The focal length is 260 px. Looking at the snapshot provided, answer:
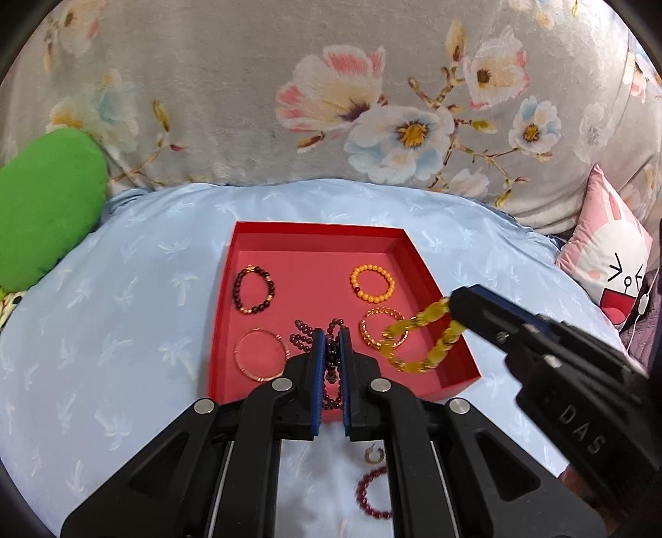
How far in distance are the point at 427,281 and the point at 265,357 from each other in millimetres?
207

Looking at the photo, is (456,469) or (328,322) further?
(328,322)

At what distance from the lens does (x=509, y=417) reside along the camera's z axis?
0.210 metres

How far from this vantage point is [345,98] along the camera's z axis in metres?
0.362

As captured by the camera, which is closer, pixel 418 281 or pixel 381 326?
pixel 381 326

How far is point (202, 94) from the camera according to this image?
311 millimetres

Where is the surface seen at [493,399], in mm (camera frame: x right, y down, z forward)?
(193, 156, 228)

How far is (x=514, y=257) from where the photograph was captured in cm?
45.4

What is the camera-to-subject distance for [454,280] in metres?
0.370

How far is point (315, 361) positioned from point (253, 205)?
36.1 cm

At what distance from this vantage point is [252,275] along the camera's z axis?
311 millimetres

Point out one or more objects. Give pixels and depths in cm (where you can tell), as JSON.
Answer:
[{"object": "floral backrest", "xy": [331, 91], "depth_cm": 35.0}, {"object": "pink rabbit pillow", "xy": [608, 265]}, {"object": "yellow bead bracelet", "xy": [418, 344]}, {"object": "dark bead bracelet", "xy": [253, 290]}, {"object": "light blue bedspread", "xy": [124, 331], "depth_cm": 21.3}, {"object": "red bead bracelet", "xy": [372, 493]}]

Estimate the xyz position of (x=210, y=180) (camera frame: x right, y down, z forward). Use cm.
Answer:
(-24.7, -18.0, 45.8)

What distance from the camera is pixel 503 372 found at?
25.7 centimetres

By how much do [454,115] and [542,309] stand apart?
1.354 feet

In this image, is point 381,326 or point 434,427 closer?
point 434,427

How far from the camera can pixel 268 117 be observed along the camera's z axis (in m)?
0.376

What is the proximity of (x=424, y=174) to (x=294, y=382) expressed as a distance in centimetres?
55.2
